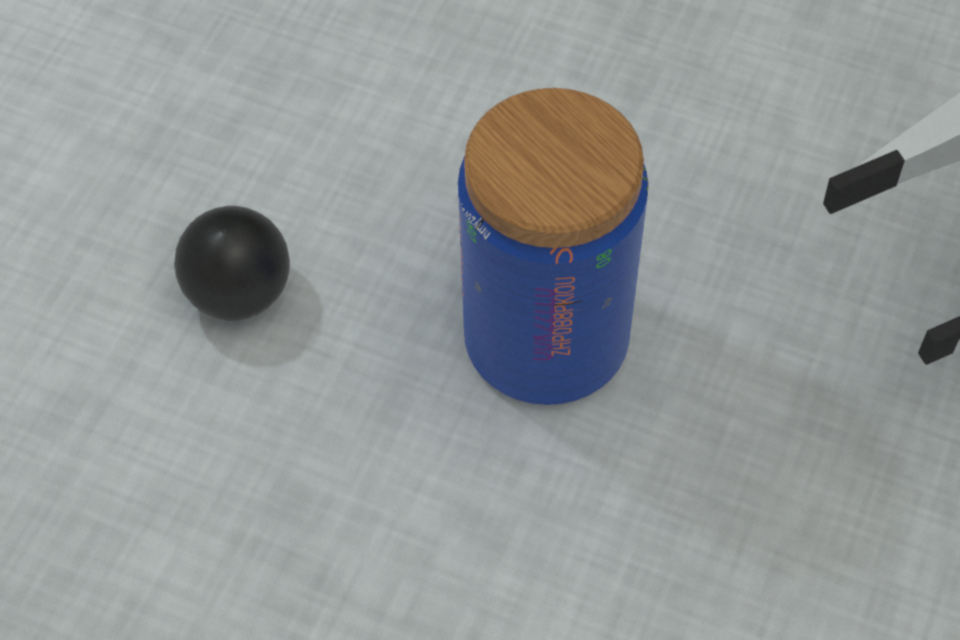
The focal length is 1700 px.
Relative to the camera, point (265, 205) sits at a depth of 35.1 in.
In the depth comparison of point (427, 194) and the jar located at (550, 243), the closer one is the jar located at (550, 243).
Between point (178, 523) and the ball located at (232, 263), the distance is 4.9 in.
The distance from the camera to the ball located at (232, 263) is 31.9 in.
